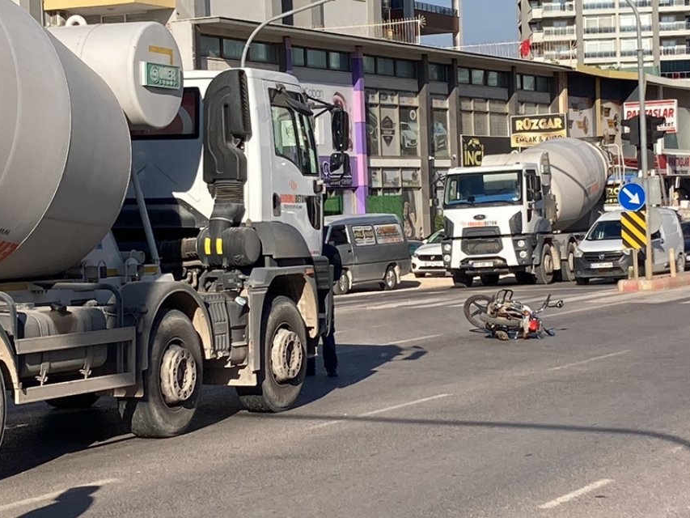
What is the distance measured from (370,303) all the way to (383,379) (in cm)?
1386

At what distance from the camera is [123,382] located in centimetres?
1009

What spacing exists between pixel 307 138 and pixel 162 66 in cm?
271

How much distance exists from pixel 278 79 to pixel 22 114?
427 centimetres

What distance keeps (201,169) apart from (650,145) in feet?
77.7

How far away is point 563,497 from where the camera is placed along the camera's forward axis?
8.16 m

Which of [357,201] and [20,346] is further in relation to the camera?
[357,201]

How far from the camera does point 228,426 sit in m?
11.7

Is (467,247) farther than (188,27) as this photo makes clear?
No

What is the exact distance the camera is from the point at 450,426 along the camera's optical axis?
440 inches

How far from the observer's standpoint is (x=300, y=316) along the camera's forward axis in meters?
13.0

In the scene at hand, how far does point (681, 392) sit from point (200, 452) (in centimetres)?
542

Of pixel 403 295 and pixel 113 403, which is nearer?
pixel 113 403

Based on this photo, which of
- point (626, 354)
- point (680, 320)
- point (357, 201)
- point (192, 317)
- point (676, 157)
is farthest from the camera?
point (676, 157)

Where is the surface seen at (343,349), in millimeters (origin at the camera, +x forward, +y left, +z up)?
(18706, 23, -1295)

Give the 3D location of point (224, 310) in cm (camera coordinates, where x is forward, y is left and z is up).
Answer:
(1167, 108, -46)

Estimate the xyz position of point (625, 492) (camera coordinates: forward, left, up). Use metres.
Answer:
(8.33, -1.80, -1.50)

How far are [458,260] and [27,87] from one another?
25293mm

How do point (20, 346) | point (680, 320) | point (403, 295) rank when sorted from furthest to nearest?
point (403, 295) > point (680, 320) > point (20, 346)

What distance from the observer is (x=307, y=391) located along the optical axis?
46.3ft

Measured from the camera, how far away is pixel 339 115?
1346 cm

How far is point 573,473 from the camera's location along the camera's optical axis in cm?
894

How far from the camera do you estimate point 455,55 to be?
5468 centimetres
